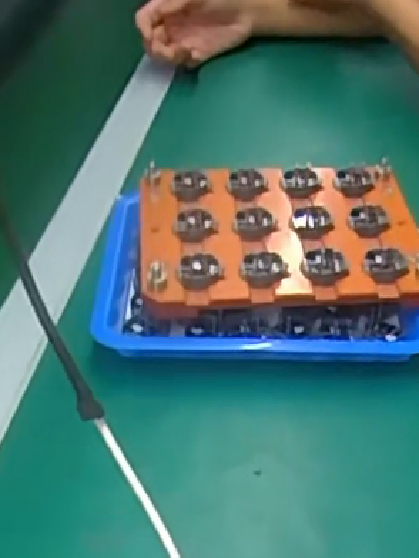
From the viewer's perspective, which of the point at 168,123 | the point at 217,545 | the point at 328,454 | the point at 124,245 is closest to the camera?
the point at 217,545

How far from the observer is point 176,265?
515 millimetres

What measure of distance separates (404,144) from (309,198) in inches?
12.17

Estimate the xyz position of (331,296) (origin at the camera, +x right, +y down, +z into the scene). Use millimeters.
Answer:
(76, 11, 507)

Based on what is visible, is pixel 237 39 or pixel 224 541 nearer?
pixel 224 541

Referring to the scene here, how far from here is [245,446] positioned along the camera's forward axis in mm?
464

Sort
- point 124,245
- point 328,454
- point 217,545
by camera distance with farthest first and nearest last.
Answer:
point 124,245, point 328,454, point 217,545

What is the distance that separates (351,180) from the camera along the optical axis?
59.8cm

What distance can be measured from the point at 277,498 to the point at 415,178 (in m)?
0.52

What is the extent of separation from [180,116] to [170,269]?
1.100ft

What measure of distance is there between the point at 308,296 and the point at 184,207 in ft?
0.39

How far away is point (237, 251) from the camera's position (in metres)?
0.54

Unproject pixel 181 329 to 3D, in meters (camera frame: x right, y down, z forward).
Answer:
(-0.018, 0.033, 0.530)

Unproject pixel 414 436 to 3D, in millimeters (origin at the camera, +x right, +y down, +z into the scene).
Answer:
(123, 95, 480)

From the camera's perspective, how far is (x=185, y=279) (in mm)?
507

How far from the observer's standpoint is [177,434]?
1.524ft

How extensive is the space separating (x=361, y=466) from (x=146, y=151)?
419 mm

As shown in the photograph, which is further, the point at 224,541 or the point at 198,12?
the point at 198,12

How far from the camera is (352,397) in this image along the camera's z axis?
50.0 cm

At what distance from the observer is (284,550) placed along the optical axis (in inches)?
16.86

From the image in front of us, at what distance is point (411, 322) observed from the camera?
525mm

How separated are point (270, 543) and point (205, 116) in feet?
1.63

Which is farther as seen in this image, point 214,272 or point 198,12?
point 198,12
